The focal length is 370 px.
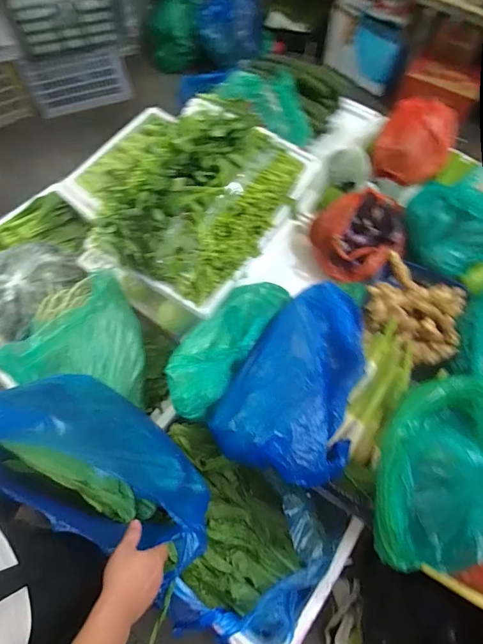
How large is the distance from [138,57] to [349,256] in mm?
1897

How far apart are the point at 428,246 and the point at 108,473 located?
0.986 metres

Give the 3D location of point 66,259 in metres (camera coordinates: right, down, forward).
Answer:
(-0.556, -0.197, 1.162)

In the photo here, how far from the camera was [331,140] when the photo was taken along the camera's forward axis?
1405 millimetres

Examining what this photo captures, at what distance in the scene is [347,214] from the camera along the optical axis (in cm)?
106.7

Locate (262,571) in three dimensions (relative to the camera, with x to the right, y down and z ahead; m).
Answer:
(0.055, 0.640, 0.941)

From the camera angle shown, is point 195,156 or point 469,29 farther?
point 469,29

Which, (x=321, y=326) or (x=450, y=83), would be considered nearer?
(x=321, y=326)

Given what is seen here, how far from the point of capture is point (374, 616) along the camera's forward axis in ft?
3.403

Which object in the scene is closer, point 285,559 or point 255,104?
point 285,559

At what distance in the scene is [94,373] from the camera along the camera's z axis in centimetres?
102.7

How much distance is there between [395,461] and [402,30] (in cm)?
188.9

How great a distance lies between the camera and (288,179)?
3.323ft

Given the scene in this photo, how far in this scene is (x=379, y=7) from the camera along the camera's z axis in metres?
1.634

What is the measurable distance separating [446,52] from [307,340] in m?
1.607

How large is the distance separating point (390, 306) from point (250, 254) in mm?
397

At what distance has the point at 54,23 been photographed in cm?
155.7

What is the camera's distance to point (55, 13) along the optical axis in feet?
4.981

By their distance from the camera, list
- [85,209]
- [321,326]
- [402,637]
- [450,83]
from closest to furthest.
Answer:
[321,326]
[402,637]
[85,209]
[450,83]

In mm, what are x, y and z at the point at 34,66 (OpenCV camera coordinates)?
(-961, -1190, 1706)

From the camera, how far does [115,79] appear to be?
182.3 centimetres

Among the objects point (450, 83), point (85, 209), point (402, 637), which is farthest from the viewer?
point (450, 83)

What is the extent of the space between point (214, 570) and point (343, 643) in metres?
0.472
